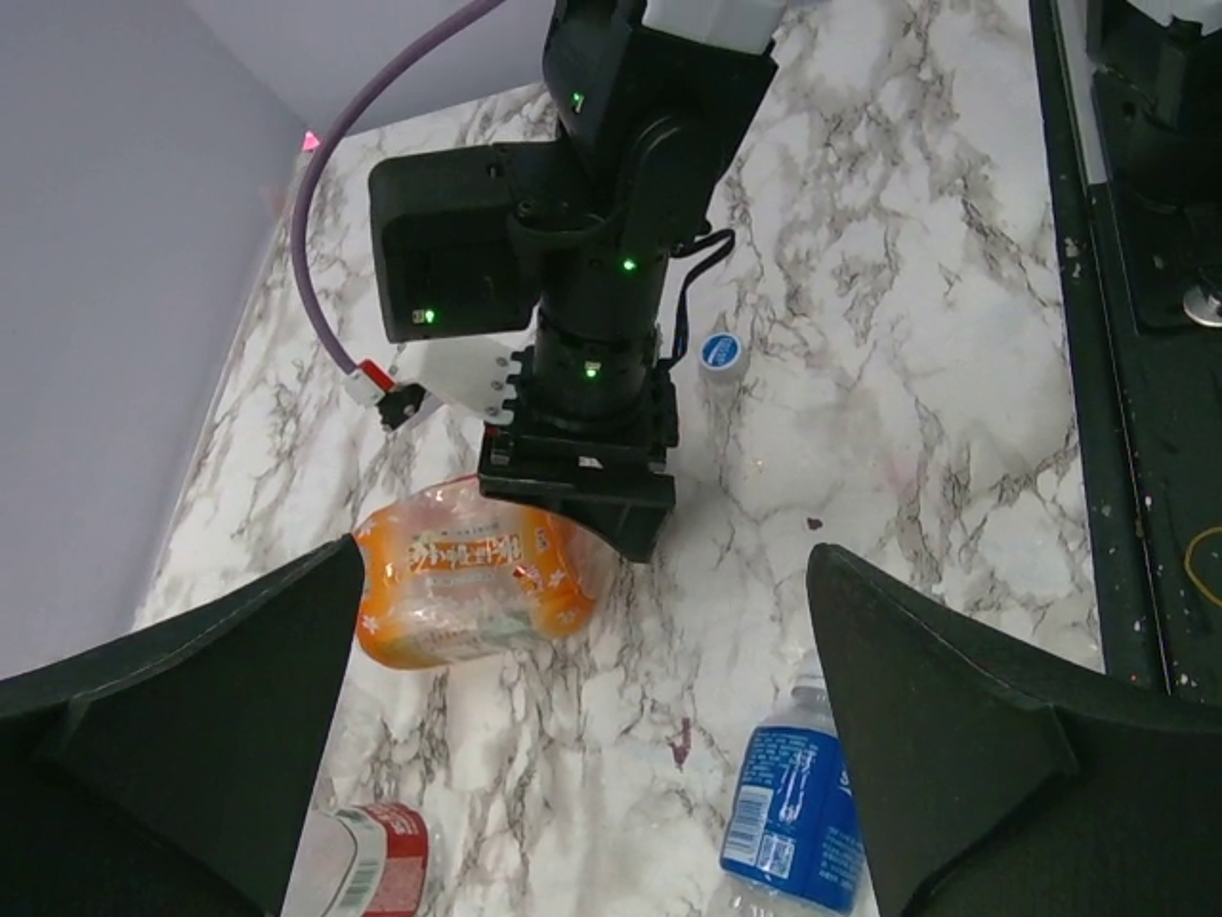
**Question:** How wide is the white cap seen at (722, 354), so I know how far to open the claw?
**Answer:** Close to 0.032 meters.

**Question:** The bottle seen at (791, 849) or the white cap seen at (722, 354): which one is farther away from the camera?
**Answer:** The white cap is more distant.

